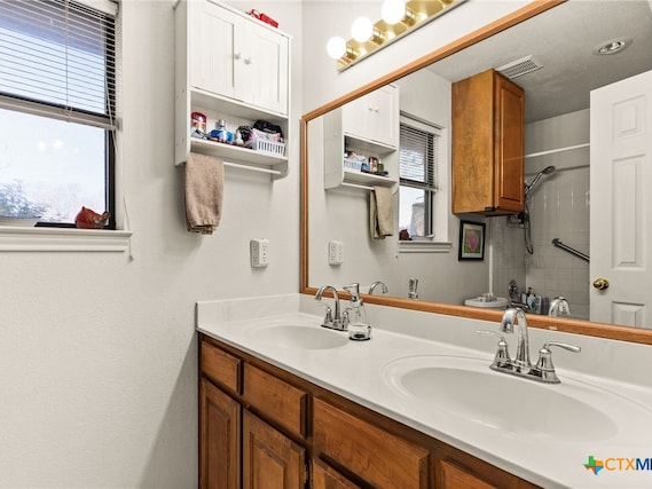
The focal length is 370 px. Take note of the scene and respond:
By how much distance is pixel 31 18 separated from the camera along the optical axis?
4.29 feet

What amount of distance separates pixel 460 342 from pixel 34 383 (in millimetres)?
1465

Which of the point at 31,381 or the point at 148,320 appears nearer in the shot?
the point at 31,381

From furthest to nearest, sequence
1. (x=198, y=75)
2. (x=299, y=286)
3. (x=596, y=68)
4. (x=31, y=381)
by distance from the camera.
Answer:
1. (x=299, y=286)
2. (x=198, y=75)
3. (x=31, y=381)
4. (x=596, y=68)

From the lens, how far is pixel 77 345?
52.6 inches

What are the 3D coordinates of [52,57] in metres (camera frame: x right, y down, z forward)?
(-1.02, -0.69, 1.35)

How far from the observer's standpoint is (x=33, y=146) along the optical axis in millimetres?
1330

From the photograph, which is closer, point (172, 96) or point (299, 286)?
point (172, 96)

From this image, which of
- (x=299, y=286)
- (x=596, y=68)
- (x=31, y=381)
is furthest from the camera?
(x=299, y=286)

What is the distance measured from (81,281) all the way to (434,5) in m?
1.66

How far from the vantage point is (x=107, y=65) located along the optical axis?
57.7 inches

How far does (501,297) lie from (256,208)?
3.73 feet

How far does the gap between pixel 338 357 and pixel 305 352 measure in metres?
0.12

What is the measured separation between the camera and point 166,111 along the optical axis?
154cm

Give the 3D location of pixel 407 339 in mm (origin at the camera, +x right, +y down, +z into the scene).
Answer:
(303, 356, 1400)

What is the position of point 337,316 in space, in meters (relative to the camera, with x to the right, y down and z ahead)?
(0.05, 0.31, 1.61)

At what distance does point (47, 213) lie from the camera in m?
1.35

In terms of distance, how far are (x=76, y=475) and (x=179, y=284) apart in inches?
30.4

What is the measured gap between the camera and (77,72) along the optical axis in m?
1.40

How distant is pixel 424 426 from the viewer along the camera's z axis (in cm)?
72

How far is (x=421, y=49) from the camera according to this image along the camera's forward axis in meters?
1.45

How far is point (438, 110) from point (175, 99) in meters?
1.07
